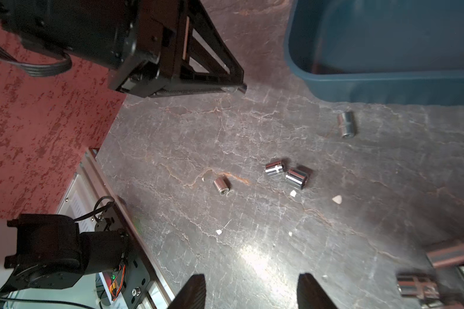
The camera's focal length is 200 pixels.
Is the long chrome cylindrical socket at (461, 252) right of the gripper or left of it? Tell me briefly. Confirmed: right.
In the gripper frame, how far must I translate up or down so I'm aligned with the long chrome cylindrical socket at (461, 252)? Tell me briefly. It's 0.031 m down.
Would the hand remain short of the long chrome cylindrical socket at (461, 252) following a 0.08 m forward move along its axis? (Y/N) N
